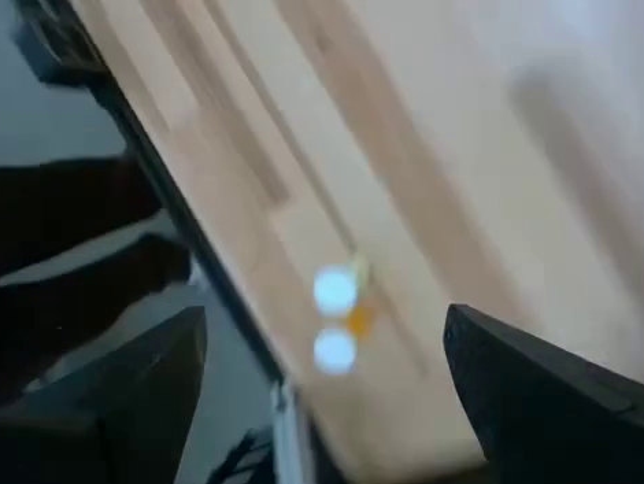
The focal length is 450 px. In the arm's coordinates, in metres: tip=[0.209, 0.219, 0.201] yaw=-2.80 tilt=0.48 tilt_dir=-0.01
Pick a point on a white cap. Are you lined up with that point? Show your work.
White cap: at (333, 342)
Where the gripper would land: (439, 220)
Offset right in the picture ≈ -0.048 m
Offset up in the picture ≈ -0.068 m
Picture right, in the arm's axes = (cos(yaw), sin(yaw)) = (cos(-2.80), sin(-2.80)) = (-0.942, -0.335)
Picture up, in the arm's axes = (-sin(yaw), cos(yaw)) = (0.335, -0.942)
Move = offset right × picture right + offset up × picture up = -0.048 × (-0.942, -0.335) + (-0.068) × (0.335, -0.942) = (0.022, 0.080) m
Goal = tip + move = (0.209, 0.219) + (0.022, 0.080) = (0.231, 0.299) m
Length of the move = √(0.022² + 0.080²) = 0.083 m
Lined up (within 0.02 m)? 0.083 ≥ 0.02, so no
